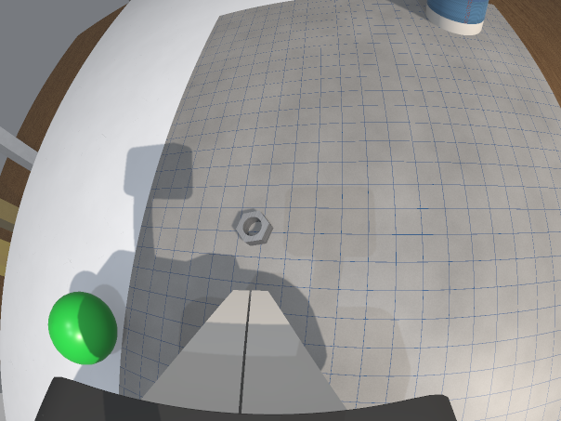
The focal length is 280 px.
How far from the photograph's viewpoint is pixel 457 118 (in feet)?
0.562

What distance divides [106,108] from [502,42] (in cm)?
48.8

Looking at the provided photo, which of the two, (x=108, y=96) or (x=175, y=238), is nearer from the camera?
(x=175, y=238)

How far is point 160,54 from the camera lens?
31.3 cm

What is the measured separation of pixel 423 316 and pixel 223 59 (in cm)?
29.3

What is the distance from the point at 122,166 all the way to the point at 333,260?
22.3cm

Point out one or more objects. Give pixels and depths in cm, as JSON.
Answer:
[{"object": "ball", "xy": [83, 328], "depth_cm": 13.8}, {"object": "nut", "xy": [247, 224], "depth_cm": 17.9}]

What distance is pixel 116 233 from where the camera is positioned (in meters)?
0.216

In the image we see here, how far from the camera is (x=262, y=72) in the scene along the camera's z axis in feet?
0.778

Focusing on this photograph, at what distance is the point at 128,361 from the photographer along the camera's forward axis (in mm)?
169

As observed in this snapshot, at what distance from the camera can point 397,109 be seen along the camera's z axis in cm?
18.7

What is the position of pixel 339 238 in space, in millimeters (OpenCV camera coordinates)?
(36, 17, 165)

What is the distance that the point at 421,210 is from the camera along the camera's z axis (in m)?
0.157

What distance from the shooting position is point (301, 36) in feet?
0.805

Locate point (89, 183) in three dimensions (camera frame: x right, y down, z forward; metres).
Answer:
(-0.212, -0.029, 0.253)

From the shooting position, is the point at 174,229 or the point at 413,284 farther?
the point at 174,229

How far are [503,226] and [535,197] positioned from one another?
0.132 ft
